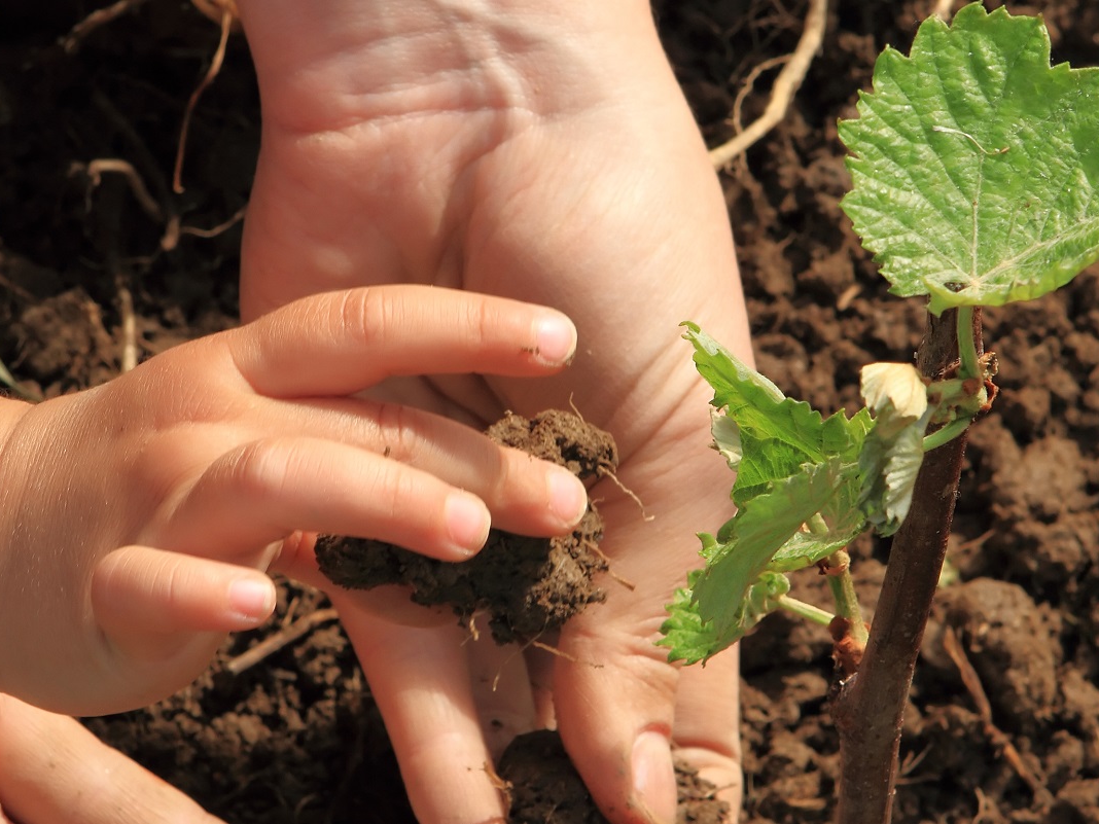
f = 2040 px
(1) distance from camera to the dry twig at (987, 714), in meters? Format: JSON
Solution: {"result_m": 0.366}
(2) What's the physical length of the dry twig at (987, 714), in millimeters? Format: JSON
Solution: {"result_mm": 36}
